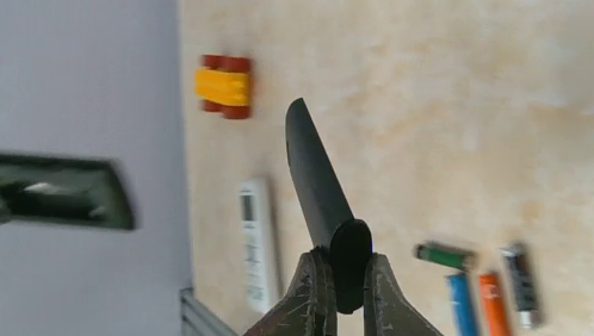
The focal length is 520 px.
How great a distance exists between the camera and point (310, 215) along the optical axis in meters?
0.149

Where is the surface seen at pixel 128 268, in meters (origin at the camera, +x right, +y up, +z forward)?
(-0.246, -0.150, 0.794)

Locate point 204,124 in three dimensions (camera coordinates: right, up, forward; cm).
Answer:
(-11.4, 5.4, 68.0)

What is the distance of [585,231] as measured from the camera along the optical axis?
21.8cm

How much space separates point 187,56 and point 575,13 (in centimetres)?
57.2

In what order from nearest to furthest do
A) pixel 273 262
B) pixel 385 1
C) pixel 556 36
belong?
pixel 556 36
pixel 385 1
pixel 273 262

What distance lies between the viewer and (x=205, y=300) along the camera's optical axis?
731 mm

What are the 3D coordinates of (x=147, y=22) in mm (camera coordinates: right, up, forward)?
(-211, 209, 785)

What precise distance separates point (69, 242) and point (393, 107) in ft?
1.908

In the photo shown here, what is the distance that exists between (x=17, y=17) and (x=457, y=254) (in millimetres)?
661

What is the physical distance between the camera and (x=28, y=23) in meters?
0.718

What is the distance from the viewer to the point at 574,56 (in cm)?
22.0

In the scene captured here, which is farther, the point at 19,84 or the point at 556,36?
the point at 19,84

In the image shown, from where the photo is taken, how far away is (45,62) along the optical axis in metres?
0.729

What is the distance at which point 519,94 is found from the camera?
24.7cm

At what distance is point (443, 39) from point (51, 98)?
1.972 ft

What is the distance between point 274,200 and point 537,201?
0.992ft

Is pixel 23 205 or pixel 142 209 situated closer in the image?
pixel 23 205

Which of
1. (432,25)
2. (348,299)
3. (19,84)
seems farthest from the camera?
(19,84)

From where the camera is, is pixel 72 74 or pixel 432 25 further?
pixel 72 74

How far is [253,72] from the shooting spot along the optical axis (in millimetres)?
534

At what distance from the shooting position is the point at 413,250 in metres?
0.327

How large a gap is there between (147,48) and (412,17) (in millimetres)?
555
